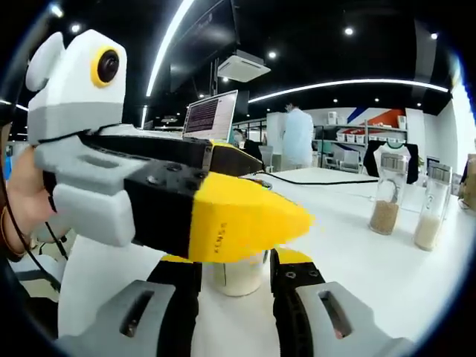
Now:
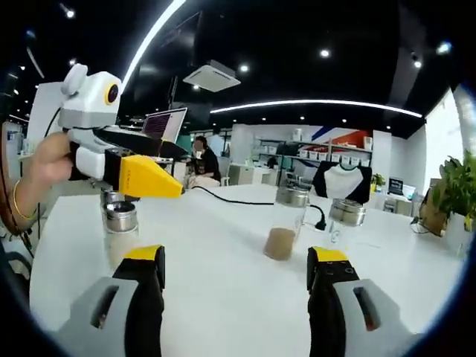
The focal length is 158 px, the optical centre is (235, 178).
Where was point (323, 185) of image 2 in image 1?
[374, 165]
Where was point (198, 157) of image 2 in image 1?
[242, 147]
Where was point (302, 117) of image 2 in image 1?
[335, 100]
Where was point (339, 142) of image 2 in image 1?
[374, 123]
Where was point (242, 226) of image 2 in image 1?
[332, 206]
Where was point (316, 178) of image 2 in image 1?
[366, 158]
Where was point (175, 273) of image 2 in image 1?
hidden
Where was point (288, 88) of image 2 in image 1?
[317, 71]
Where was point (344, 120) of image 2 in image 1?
[377, 100]
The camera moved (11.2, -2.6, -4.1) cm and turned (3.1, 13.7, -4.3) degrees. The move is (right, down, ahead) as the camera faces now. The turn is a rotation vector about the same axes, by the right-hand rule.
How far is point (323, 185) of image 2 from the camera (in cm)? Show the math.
Same point in image 1: (374, 165)
Lens distortion: too large to triangulate
Estimated depth ≈ 102.2 cm
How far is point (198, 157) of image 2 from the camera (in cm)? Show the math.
Same point in image 1: (242, 147)
Lens distortion: small
With the camera's turn undone = (242, 147) rotated by (-3.1, -13.7, 4.3) degrees = (206, 155)
Shift in x = 206 - 198 = 8 px, too small to triangulate
Estimated depth ≈ 197.0 cm
